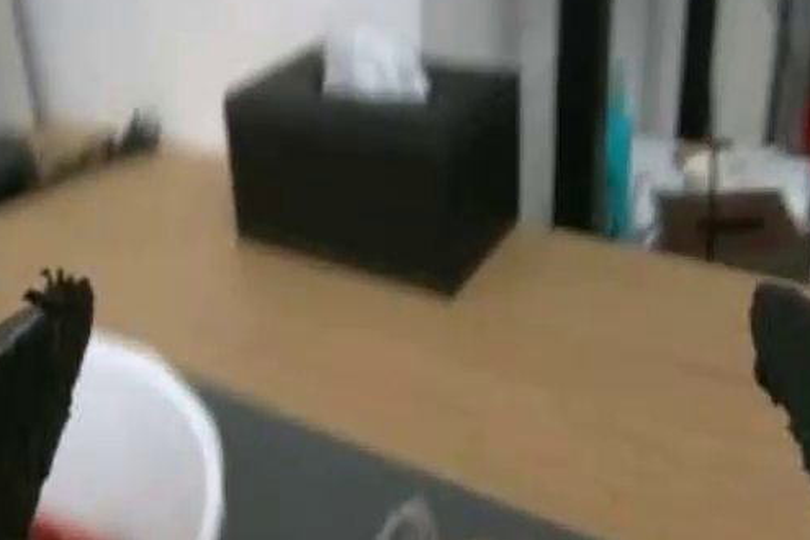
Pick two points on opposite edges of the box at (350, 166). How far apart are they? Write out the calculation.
Actual span ~ 22.2 cm
Opposite edges: (229, 152), (517, 187)
Span in pixels = sqrt((517 - 229)**2 + (187 - 152)**2) = 290 px
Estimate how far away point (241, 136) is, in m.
0.617
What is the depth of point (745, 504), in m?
0.392
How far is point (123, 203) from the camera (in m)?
0.744
